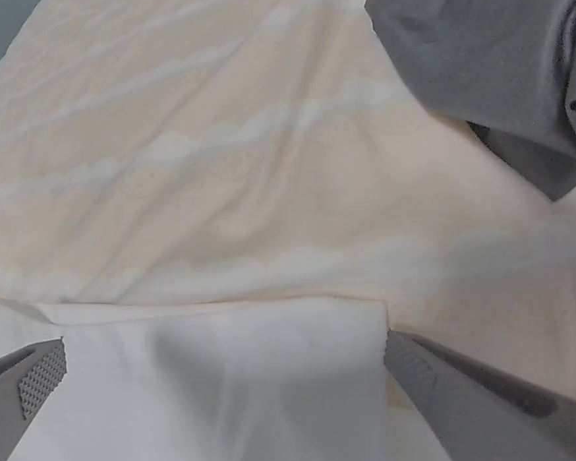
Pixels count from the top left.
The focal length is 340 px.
Depth estimate for pixel column 229, row 268, please.
Answer:
Depth: 13.1cm.
What depth would a depth sensor at the camera report for pixel column 455, row 250?
Answer:
Roughly 11.0cm from the viewpoint.
how far is it pixel column 455, row 250 to pixel column 437, row 90
Answer:
It's about 5.7cm.
How far does pixel column 271, row 338 lie from the point of view of this shot?
Answer:
Looks like 11.8cm.
